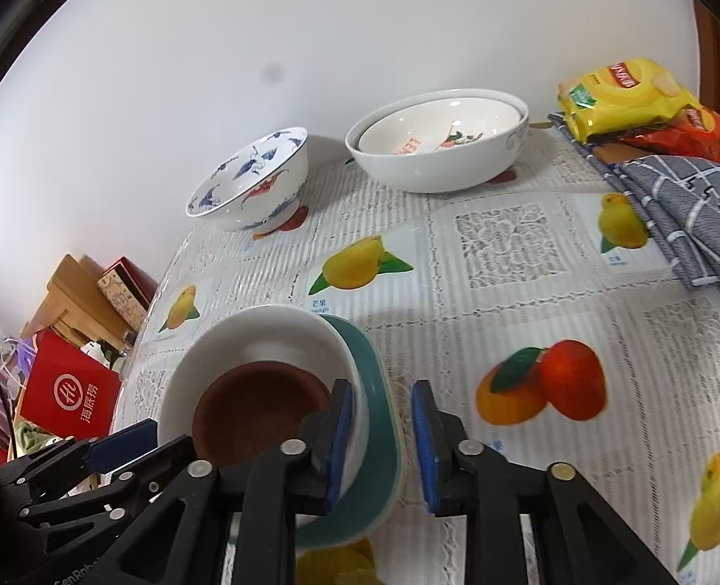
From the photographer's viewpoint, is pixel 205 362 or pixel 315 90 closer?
pixel 205 362

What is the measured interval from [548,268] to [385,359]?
5.47 inches

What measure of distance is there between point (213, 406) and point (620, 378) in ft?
0.776

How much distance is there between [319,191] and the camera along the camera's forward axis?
15.69 inches

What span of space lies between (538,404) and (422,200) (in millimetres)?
225

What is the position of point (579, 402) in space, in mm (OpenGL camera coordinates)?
(126, -62, -136)

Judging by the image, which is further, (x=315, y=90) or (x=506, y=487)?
(x=315, y=90)

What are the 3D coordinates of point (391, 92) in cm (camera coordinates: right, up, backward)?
(3.7, 27.0, -35.0)

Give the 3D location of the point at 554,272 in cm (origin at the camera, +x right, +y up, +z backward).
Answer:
(14.3, 1.7, -19.4)

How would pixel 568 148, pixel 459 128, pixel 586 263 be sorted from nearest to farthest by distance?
pixel 586 263 < pixel 568 148 < pixel 459 128

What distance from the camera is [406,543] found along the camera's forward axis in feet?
0.411

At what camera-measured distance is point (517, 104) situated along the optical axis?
25.3cm

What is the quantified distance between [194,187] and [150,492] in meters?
0.516

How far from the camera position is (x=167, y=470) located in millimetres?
101

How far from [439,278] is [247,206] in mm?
211

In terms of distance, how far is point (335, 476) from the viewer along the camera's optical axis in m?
0.073

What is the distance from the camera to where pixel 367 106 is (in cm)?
36.9

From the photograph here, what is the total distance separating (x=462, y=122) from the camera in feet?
1.083

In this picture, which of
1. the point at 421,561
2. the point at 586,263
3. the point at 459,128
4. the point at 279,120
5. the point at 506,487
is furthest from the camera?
the point at 279,120

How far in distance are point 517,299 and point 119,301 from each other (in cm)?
87.6

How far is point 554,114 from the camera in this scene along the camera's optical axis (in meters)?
0.314

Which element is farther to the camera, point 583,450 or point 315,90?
point 315,90

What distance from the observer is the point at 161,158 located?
16.78 inches
